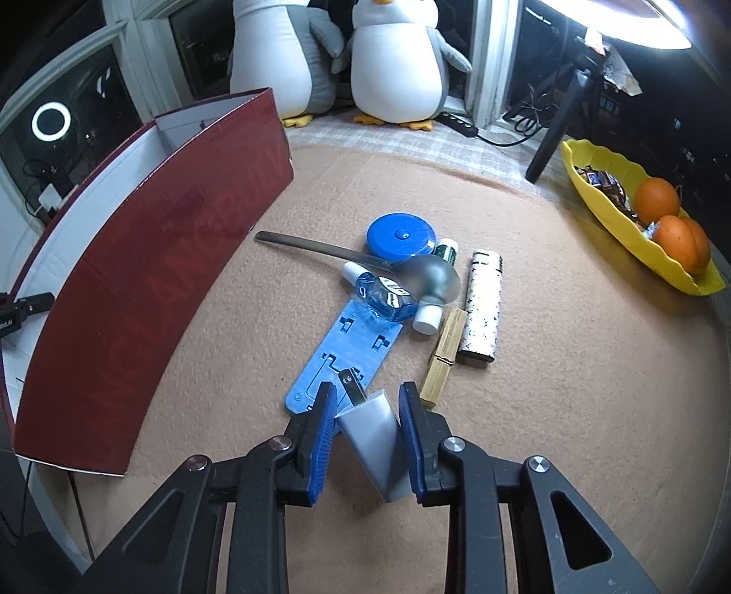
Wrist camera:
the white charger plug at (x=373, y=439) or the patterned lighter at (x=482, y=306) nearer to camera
the white charger plug
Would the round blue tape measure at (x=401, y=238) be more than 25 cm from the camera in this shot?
no
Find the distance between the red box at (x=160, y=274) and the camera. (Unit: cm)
14.0 cm
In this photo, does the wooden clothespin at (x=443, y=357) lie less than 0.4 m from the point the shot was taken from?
yes
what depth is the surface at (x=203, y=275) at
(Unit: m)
0.180 m
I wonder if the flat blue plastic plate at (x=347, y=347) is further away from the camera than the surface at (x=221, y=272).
no
